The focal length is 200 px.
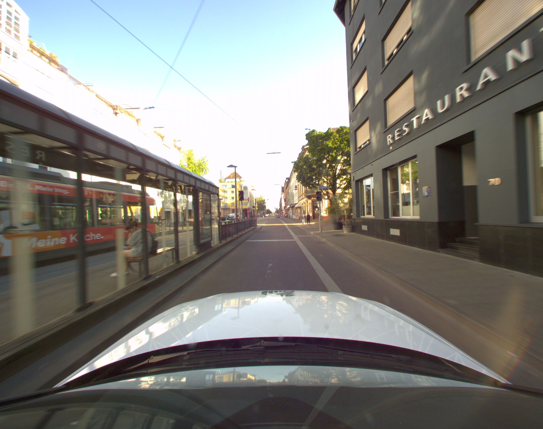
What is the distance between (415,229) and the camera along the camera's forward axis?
24.5 feet

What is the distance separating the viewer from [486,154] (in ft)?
16.0

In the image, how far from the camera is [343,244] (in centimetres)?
912

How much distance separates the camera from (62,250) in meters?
7.52

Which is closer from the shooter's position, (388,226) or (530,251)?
(530,251)

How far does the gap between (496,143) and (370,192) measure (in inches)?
265

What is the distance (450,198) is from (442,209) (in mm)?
445

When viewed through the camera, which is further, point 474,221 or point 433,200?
point 433,200

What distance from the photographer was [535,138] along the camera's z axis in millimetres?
4473

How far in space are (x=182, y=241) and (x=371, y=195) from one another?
1017 cm

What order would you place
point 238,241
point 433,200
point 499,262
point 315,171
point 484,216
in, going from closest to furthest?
point 499,262 < point 484,216 < point 433,200 < point 238,241 < point 315,171

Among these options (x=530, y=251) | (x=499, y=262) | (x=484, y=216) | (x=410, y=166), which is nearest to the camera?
(x=530, y=251)

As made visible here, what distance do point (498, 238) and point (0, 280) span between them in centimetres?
1247

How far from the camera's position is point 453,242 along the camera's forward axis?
630 cm

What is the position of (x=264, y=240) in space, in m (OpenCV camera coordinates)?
(-0.65, 1.55, 11.92)

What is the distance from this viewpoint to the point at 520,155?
438 cm

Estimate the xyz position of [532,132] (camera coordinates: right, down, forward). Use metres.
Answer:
(5.67, -1.75, 4.48)

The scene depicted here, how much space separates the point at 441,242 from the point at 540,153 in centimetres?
303

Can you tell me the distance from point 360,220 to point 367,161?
11.2 feet

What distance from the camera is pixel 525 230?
4175 millimetres

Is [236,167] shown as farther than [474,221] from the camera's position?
Yes

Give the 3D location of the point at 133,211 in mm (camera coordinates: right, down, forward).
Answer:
(-7916, -79, 11360)

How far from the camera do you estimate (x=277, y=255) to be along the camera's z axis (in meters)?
7.30
